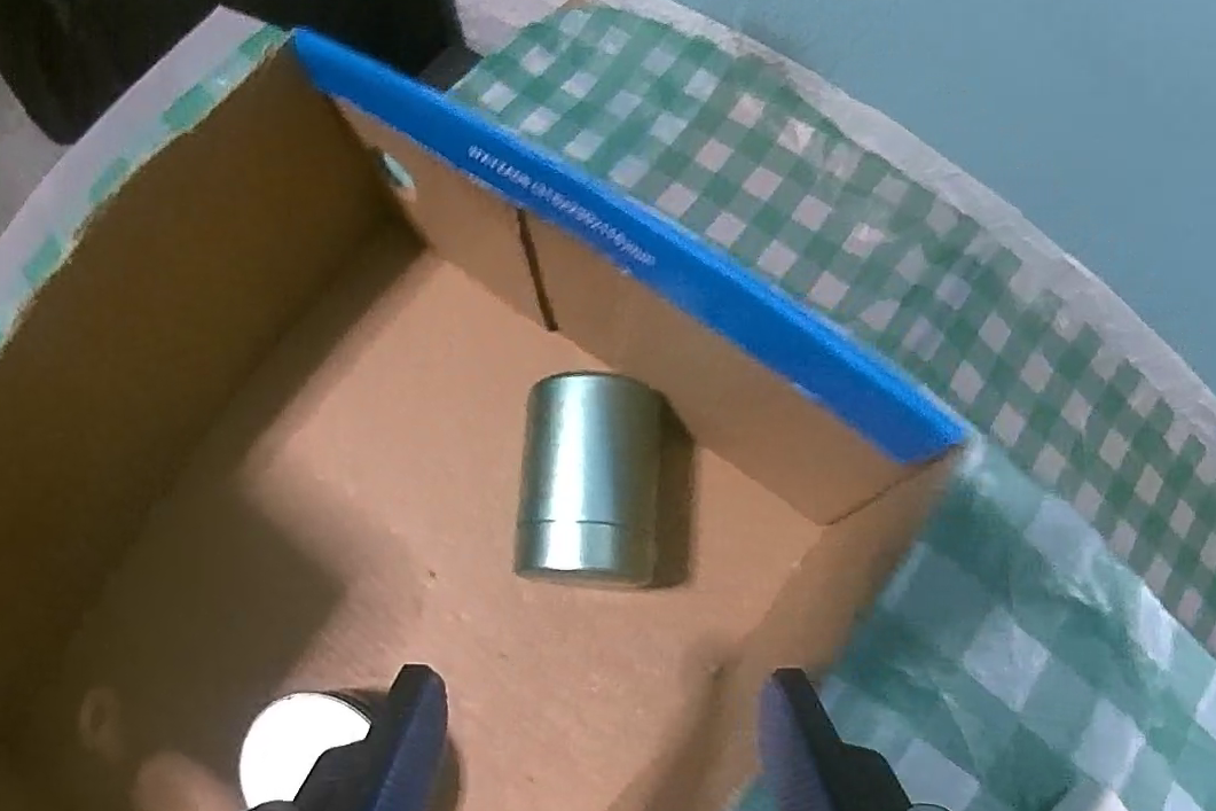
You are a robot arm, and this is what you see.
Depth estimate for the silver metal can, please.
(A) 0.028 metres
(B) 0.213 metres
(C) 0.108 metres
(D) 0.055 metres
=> (B) 0.213 metres
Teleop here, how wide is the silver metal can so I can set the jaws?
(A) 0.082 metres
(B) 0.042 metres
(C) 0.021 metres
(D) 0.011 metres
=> (B) 0.042 metres
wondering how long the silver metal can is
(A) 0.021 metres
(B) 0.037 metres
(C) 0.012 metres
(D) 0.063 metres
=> (D) 0.063 metres
